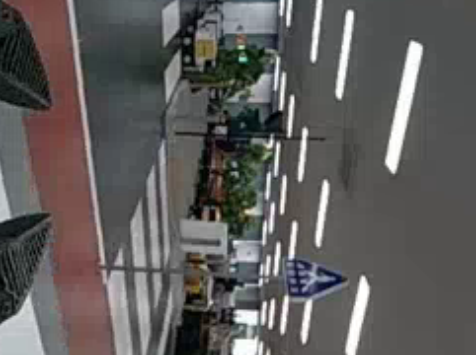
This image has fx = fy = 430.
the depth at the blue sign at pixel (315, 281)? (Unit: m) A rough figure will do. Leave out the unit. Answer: 3.4
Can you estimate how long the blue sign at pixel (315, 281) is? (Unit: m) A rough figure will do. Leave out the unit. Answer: 0.5
